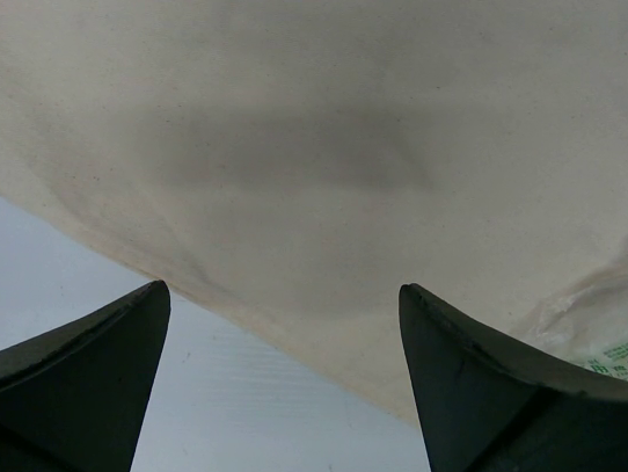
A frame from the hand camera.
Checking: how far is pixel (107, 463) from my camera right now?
10.1 centimetres

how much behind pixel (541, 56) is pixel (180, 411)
9.9 centimetres

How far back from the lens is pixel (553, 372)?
7.8 centimetres

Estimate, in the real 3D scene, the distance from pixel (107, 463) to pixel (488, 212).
17.3 centimetres

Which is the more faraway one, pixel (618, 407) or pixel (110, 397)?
pixel (110, 397)

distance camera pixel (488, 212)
20.4 centimetres

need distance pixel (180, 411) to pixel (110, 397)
18.8 centimetres

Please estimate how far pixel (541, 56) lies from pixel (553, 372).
14.0 centimetres

